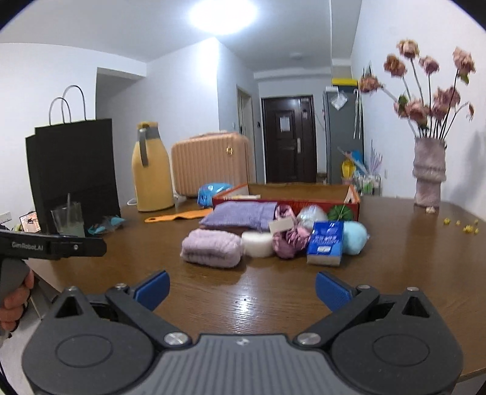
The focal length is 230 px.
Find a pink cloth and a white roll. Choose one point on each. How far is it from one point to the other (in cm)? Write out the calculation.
Pink cloth: at (216, 249), depth ≈ 33.3 cm
White roll: at (257, 244), depth ≈ 36.9 cm
Offset across the image ≈ 6.3 cm
Depth offset = 36.9 - 33.3 = 3.6 cm
Distance = √(offset across the image² + depth offset²) = √(6.3² + 3.6²) = 7.3 cm
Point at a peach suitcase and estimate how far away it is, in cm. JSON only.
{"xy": [221, 156], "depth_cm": 78.8}
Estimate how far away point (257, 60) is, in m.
3.518
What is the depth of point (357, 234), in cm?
34.7
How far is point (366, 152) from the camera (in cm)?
256.2
